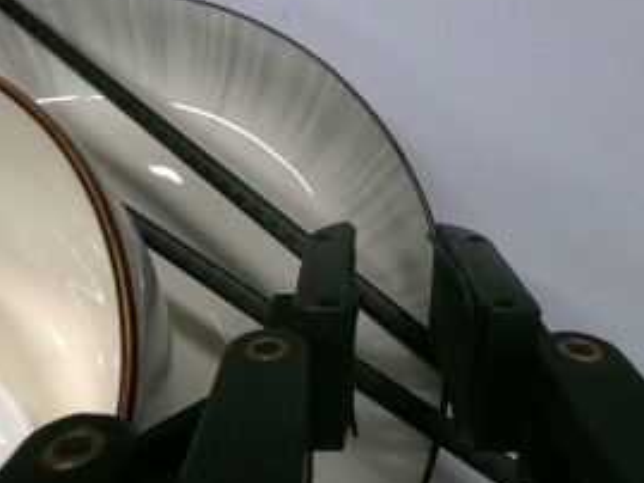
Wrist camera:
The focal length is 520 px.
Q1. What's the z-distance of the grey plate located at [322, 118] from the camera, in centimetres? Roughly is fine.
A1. The image puts the grey plate located at [322, 118] at a depth of 14 centimetres.

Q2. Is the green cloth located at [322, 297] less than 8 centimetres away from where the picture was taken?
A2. I can't spot any green cloth.

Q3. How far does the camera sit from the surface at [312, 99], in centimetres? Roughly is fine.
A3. From the lens, the surface at [312, 99] is about 14 centimetres away.

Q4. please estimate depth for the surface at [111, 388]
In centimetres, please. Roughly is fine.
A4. The camera sees the surface at [111, 388] at a depth of 12 centimetres.

